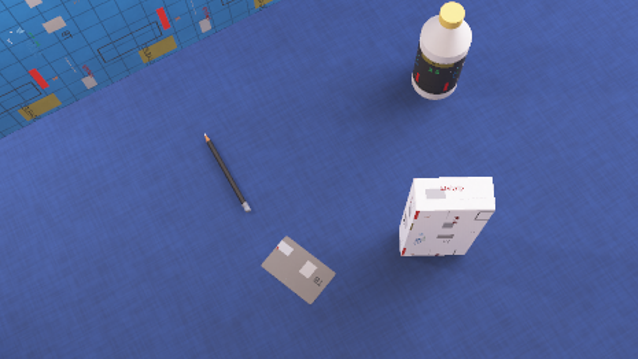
the card at <298, 270> range from camera ... 853 mm
lens-to-bottle at <441, 52> distance ... 842 mm
depth of the spot at <463, 241> ... 800 mm
the spot at <408, 207> to the pencil at <228, 174> dist ... 272 mm
